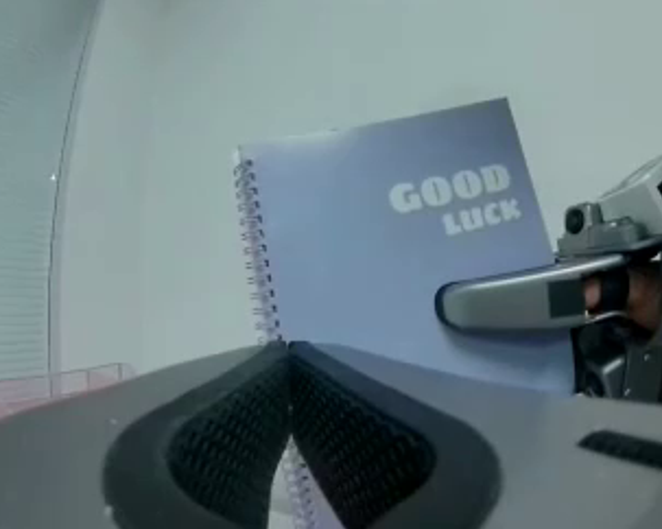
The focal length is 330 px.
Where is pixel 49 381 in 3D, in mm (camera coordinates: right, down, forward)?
(-668, 331, 651)

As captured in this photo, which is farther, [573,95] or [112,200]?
[112,200]

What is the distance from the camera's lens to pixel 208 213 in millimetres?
871

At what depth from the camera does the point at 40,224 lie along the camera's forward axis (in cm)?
64.4

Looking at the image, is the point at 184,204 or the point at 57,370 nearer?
the point at 57,370

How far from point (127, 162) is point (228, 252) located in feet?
1.487

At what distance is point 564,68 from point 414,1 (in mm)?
422

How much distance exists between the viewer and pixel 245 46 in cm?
84.7

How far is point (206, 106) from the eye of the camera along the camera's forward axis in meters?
0.884

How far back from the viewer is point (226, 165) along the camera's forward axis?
33.72 inches

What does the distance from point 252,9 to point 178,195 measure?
0.668 metres

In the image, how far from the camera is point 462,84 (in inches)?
26.44

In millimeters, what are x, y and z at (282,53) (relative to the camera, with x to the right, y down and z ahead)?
(-127, -602, 810)

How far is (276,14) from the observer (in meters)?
0.818

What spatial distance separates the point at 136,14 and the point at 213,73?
437 millimetres

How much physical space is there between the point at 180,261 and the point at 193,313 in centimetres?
15.6

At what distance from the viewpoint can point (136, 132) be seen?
0.899 metres

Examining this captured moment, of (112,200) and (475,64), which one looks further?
(112,200)

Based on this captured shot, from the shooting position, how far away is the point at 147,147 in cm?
94.2

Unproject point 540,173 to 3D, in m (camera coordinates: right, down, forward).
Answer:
(0.444, -0.168, 0.629)

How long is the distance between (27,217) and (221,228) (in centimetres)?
51.2
